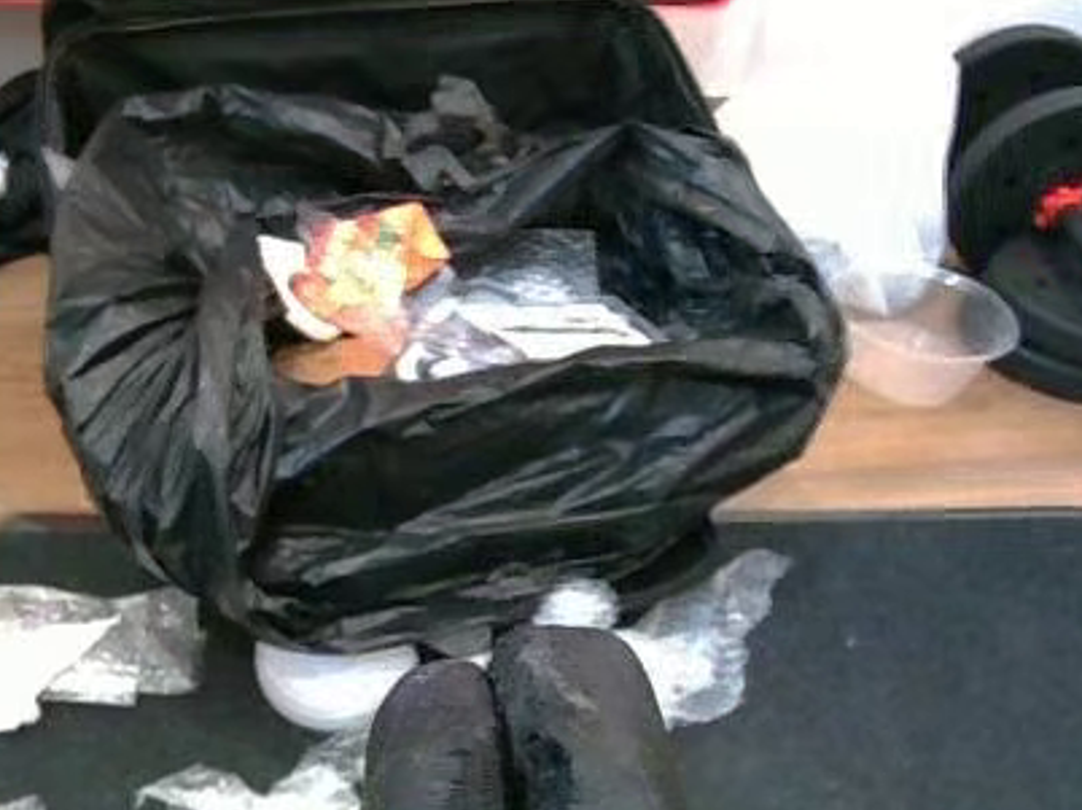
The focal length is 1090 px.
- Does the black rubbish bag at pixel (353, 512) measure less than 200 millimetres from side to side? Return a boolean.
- false
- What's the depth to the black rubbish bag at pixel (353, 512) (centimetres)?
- about 65.0 centimetres
